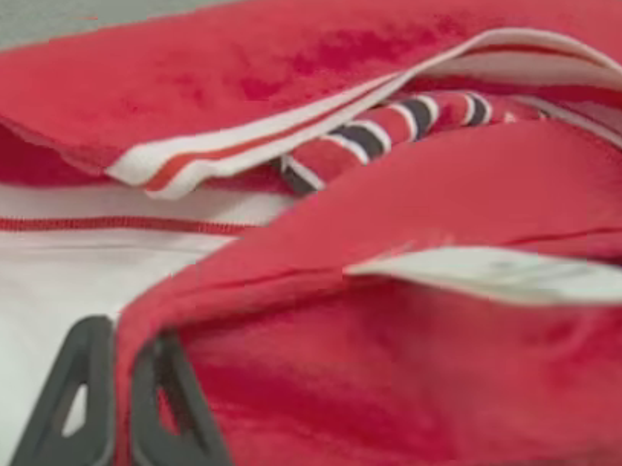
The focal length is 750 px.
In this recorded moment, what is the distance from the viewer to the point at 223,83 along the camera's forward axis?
0.181 meters

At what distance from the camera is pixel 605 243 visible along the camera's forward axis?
0.188m

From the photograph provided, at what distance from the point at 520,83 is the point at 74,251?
117mm

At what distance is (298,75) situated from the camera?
0.190 metres

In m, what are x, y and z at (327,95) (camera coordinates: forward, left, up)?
(0.189, -0.003, 0.032)

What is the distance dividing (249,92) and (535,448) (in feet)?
0.320

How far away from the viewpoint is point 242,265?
0.119 metres

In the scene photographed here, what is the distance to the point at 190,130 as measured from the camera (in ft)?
0.550

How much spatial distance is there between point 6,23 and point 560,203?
0.600 ft

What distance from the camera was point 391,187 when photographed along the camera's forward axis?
5.98 inches

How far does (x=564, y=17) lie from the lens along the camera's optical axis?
0.808 feet

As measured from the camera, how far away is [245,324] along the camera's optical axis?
0.397 feet

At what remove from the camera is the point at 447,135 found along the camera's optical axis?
0.589 feet

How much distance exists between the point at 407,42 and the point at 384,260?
96 mm

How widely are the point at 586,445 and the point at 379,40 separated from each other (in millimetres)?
109

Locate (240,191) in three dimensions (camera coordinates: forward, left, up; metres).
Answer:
(0.180, 0.017, 0.010)

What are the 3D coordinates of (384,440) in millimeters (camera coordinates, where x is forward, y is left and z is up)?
(130, -12, -35)
